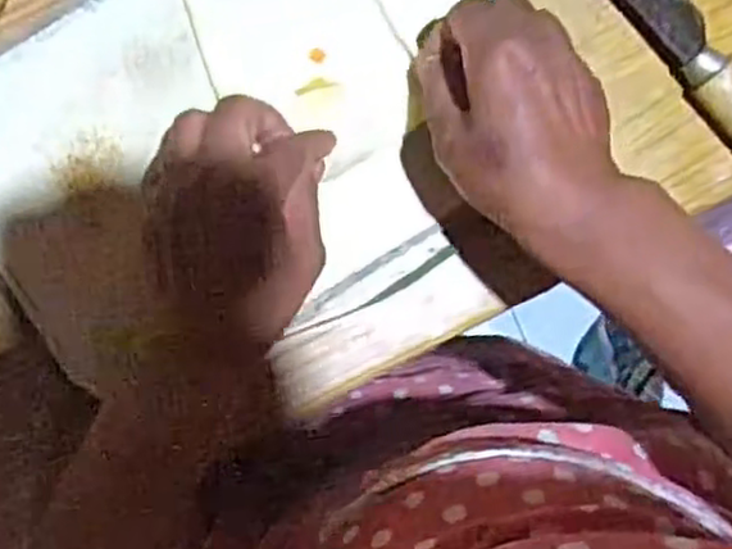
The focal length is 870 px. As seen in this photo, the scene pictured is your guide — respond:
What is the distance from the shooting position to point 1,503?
438mm

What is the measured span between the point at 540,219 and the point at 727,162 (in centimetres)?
17.1

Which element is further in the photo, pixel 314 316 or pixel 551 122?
pixel 314 316

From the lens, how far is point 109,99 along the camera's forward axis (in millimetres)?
438

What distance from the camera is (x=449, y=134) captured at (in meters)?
0.41

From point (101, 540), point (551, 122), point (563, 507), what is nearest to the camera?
point (563, 507)

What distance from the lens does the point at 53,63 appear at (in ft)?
1.42

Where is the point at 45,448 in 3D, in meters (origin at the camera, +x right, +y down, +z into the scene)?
(-0.170, 0.092, 0.439)

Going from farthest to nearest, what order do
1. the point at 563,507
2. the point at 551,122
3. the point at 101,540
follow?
the point at 101,540 > the point at 551,122 > the point at 563,507

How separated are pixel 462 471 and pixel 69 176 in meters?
0.24

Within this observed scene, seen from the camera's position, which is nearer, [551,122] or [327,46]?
[551,122]

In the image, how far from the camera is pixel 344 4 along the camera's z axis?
45.5 centimetres

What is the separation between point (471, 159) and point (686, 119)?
0.16 m

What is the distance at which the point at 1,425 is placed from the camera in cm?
44.0

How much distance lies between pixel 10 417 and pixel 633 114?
0.37 m

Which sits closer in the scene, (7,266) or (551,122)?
(551,122)

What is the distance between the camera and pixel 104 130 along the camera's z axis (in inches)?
17.33

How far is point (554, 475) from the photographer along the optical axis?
36.3 cm

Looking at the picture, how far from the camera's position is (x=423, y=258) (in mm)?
479

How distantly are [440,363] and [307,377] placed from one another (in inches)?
7.51

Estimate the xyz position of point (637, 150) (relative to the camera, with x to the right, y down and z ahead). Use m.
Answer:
(0.144, -0.066, 0.497)

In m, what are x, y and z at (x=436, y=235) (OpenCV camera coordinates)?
(0.035, -0.020, 0.474)

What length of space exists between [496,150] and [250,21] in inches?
5.96
